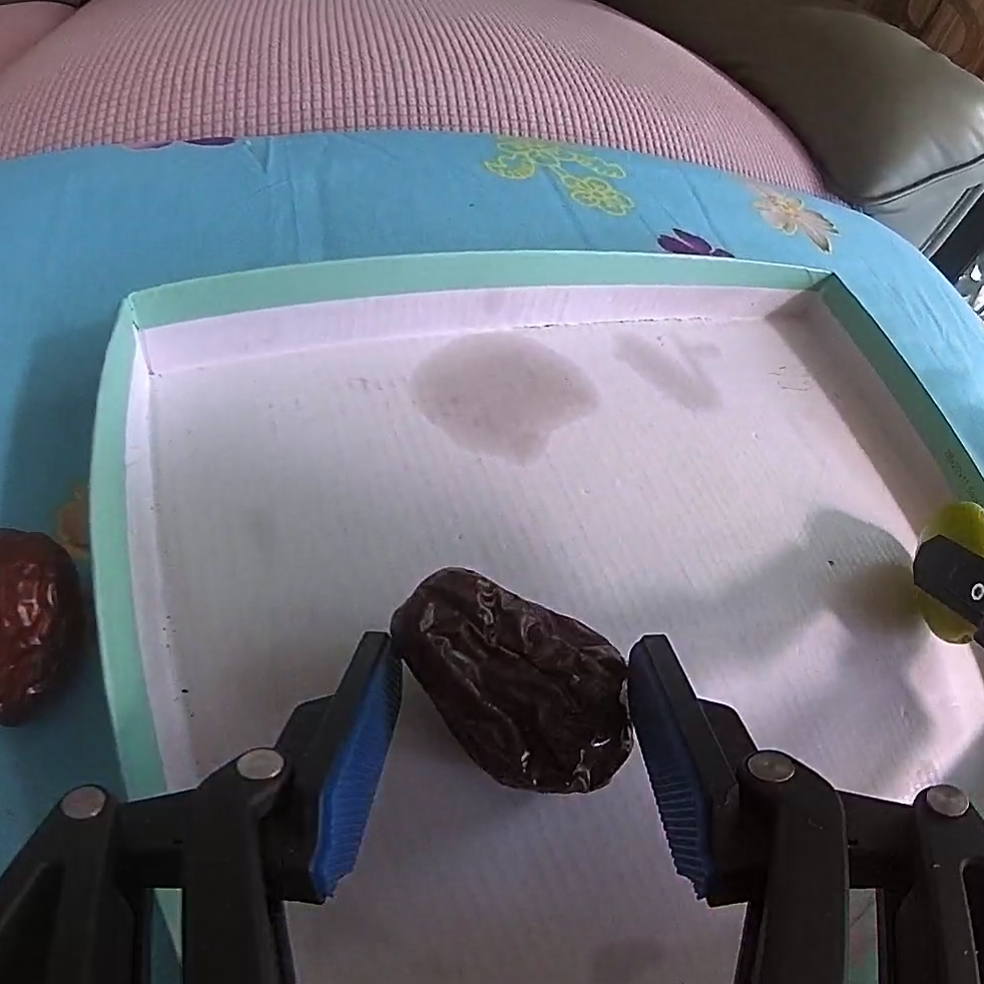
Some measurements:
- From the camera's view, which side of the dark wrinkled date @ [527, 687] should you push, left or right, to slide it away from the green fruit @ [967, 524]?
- right
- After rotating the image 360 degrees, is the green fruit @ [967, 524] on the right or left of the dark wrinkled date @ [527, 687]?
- right
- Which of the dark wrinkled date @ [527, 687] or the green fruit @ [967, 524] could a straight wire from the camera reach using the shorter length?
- the dark wrinkled date
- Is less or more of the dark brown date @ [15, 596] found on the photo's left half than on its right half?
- more
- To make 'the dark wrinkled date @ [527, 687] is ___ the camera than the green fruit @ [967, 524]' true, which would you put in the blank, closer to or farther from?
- closer to
